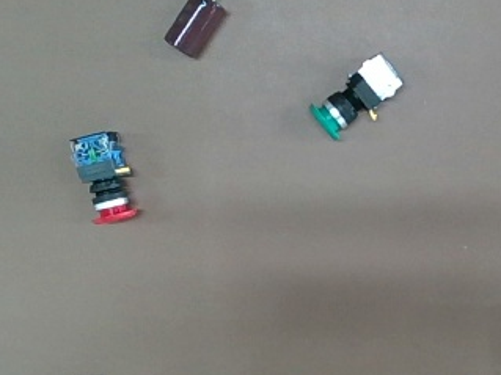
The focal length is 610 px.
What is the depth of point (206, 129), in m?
0.546
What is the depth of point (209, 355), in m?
0.571
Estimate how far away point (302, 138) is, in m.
0.544
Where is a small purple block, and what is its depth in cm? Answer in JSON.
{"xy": [203, 13], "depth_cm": 51.3}
